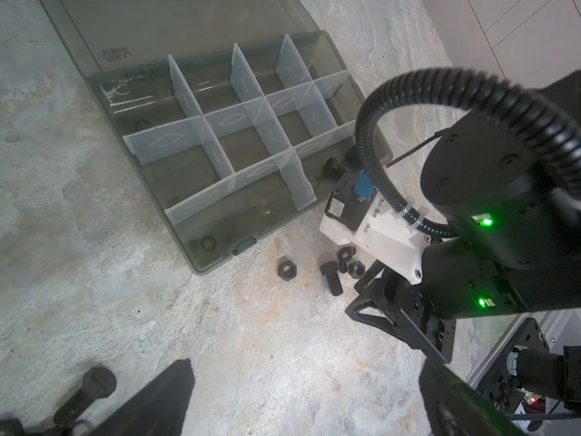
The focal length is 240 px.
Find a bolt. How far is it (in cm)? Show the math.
Location: (329, 268)
Endpoints: (328, 262), (334, 295)
Span in pixels = sqrt((334 - 328)**2 + (295 - 262)**2) = 34 px
True span ~ 4.2 cm
Distance = focal length * true span / span in pixels = 240 * 4.2 / 34 = 29.6 cm
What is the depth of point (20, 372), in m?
0.202
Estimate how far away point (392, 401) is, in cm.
33.0
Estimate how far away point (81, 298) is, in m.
0.226
